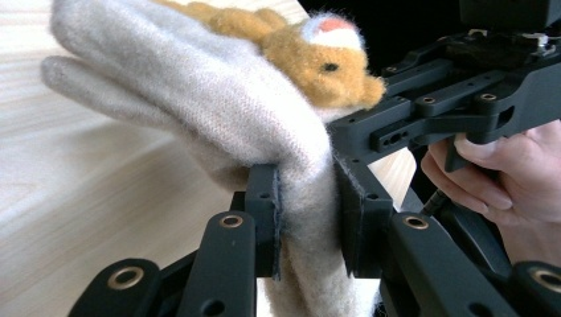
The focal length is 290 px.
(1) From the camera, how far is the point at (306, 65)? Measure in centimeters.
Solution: 10.8 cm.
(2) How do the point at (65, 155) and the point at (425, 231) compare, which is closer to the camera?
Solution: The point at (425, 231).
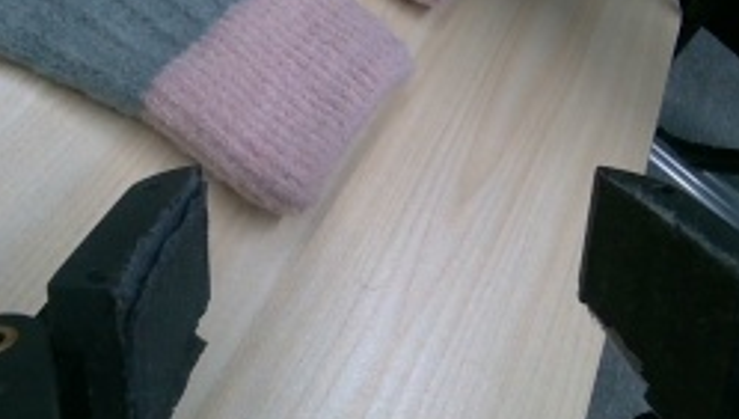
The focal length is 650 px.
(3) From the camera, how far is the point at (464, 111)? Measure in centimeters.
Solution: 23.2 cm.
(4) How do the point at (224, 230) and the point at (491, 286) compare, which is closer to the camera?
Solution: The point at (224, 230).
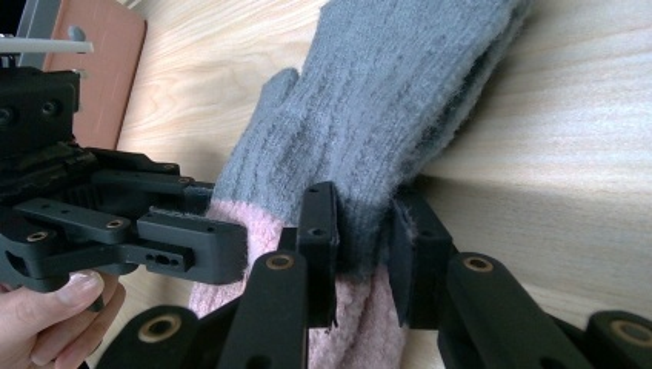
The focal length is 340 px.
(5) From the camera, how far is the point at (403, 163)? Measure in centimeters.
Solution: 8.9 cm.
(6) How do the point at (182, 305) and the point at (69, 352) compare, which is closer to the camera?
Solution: The point at (69, 352).
